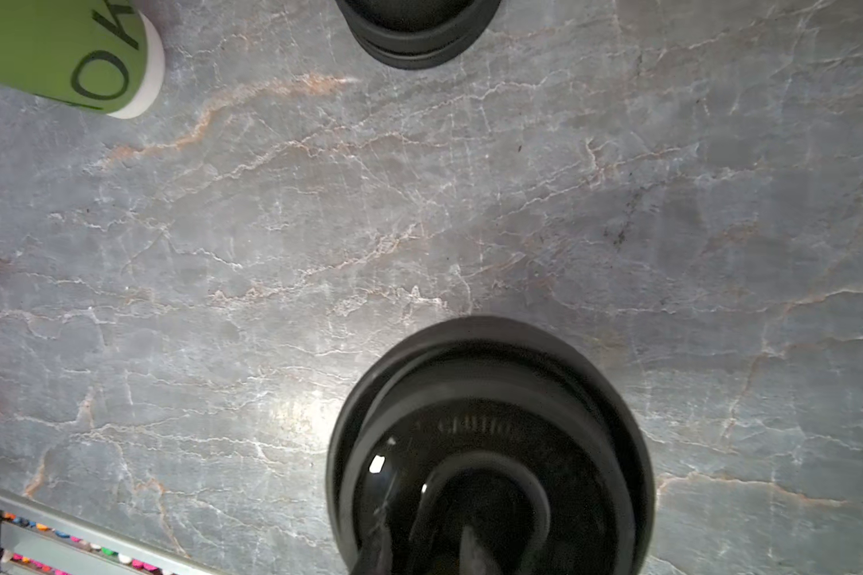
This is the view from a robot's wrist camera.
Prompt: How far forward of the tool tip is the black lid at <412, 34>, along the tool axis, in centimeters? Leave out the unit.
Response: 15.8

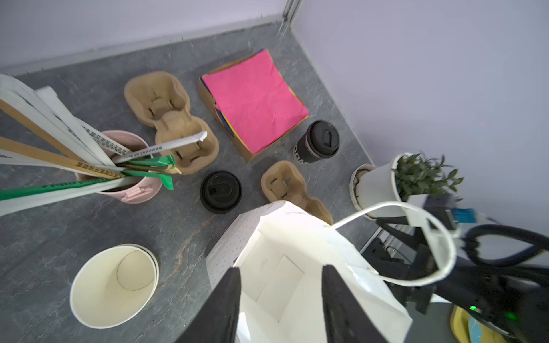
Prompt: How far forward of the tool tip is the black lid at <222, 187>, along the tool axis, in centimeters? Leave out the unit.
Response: 29.3

